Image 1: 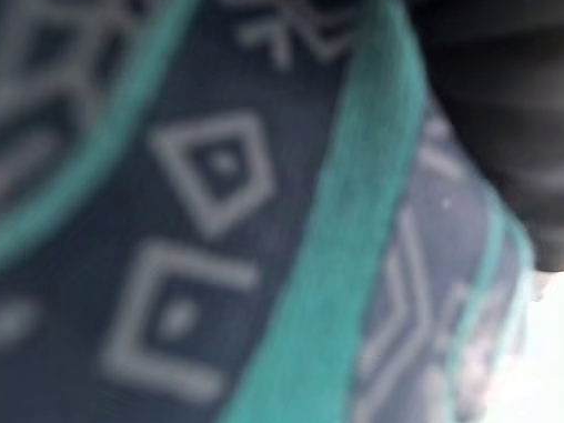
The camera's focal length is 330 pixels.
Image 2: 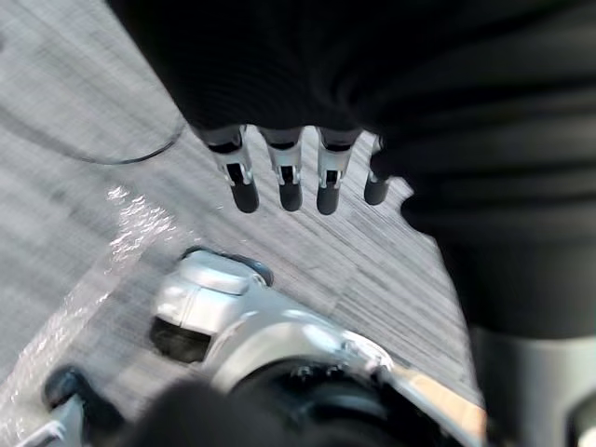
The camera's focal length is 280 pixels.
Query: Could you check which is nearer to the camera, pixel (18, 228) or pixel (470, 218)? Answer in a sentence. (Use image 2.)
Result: Between pixel (18, 228) and pixel (470, 218), the one more in the foreground is pixel (470, 218).
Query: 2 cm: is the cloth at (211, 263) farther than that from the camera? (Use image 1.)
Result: yes
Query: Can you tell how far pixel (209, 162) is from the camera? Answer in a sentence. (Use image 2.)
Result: The camera sees pixel (209, 162) at a depth of 60.8 cm.
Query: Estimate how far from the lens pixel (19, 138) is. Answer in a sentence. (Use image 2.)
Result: The distance from the camera to pixel (19, 138) comes out to 51.8 cm.
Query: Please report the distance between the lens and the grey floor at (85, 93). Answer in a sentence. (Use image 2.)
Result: In camera coordinates, the grey floor at (85, 93) has a depth of 55.1 cm.
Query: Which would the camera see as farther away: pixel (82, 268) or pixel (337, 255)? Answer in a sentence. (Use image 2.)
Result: Between pixel (82, 268) and pixel (337, 255), the object deeper in the scene is pixel (337, 255).
